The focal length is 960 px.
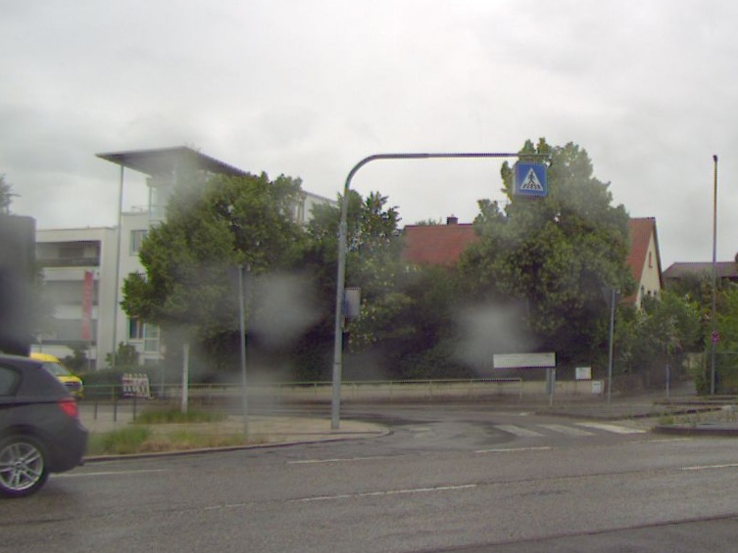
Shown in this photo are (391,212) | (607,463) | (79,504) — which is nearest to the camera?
(79,504)

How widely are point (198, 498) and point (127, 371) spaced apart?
1847 inches

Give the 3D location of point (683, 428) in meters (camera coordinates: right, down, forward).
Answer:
(5.52, 2.55, 16.36)

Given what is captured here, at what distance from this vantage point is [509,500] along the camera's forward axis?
344 inches

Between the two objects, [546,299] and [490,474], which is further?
[546,299]

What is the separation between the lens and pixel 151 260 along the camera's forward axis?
2753cm

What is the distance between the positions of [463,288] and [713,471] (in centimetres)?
3712

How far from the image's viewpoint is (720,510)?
7.28m

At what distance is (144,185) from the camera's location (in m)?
74.2

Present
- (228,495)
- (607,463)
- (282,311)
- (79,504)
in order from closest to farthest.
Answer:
1. (79,504)
2. (228,495)
3. (607,463)
4. (282,311)

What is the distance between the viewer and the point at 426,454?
1252cm

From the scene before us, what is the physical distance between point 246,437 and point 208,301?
12.8 m

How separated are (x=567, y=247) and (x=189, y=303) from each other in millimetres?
19214

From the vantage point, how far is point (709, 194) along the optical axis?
4180 cm

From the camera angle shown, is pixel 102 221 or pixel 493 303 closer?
pixel 493 303

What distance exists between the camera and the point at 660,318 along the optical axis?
48720 mm

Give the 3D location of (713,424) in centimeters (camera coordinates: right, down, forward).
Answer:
(614, 252, 1656)

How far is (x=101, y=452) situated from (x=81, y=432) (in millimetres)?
363

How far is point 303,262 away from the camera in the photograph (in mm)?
49141

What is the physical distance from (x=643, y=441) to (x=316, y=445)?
4842mm

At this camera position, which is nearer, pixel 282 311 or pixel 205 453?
pixel 205 453

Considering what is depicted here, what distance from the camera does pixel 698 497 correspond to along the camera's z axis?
351 inches

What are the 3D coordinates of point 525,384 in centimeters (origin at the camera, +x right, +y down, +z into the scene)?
(743, 490, 4489)
